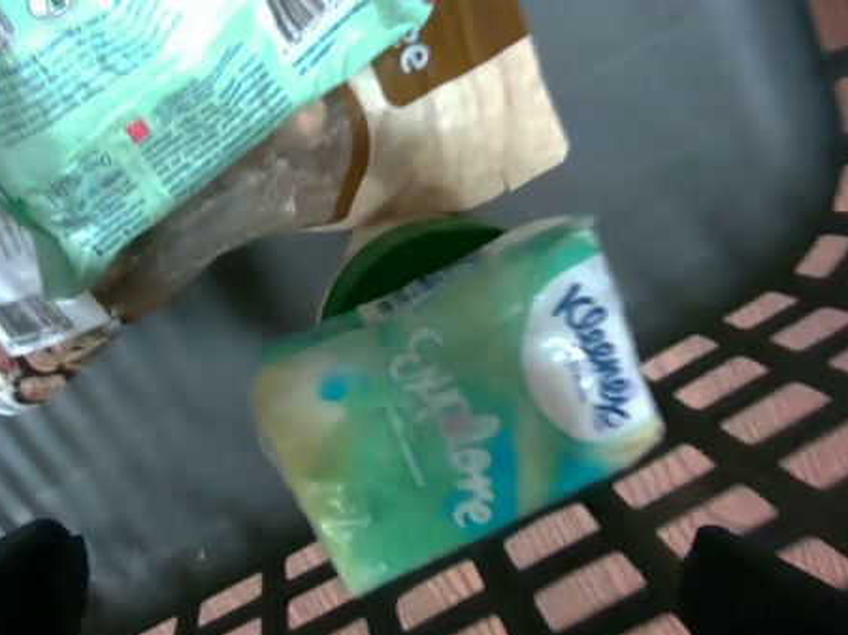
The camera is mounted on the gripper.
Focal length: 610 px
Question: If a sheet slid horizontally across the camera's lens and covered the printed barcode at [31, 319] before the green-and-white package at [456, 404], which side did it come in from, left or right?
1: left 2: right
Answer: 1

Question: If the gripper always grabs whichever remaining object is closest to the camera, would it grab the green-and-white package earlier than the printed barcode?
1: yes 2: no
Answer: 1

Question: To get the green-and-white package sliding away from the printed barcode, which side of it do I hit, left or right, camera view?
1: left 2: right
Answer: 1

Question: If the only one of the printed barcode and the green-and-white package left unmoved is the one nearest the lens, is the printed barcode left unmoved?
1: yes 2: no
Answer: 2

